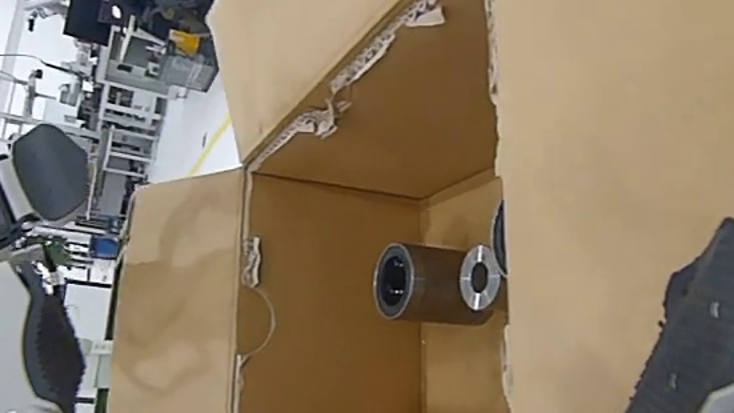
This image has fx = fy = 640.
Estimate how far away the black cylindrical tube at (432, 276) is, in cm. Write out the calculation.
Physical size ~ 5.3 cm
Endpoints: (430, 321), (435, 246)
Size in the image = sqrt((435 - 430)**2 + (321 - 246)**2) = 75 px
Depth = focal length * physical size / size in the image = 640 * 5.3 / 75 = 45.2 cm
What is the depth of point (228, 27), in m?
0.459
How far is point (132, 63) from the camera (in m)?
4.786
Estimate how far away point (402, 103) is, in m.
0.363
